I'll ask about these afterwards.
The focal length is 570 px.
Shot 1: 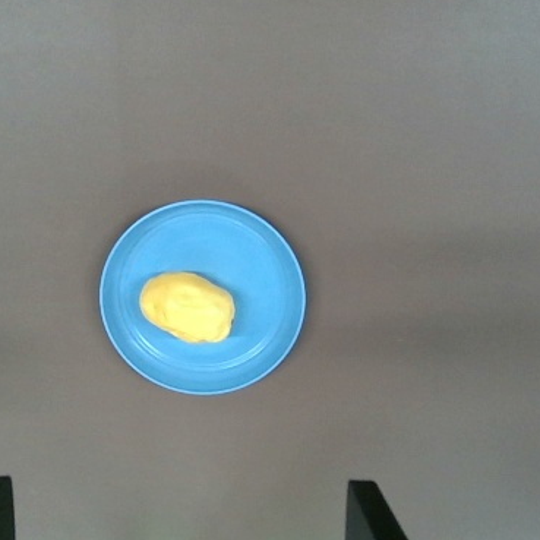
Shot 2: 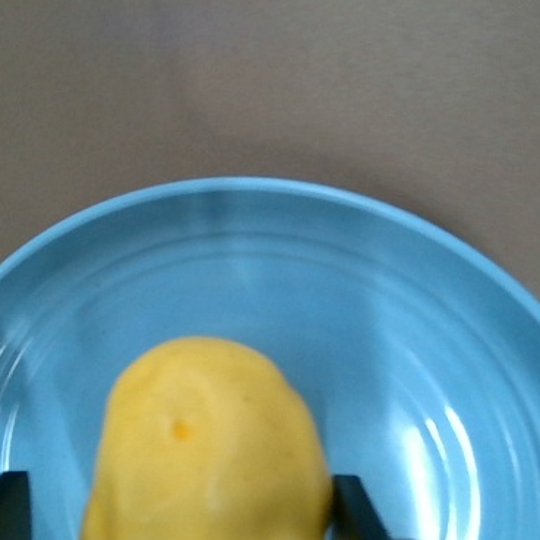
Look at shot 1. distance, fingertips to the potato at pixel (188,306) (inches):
14.1
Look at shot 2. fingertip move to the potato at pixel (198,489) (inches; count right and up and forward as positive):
[+0.2, +0.8, -1.6]
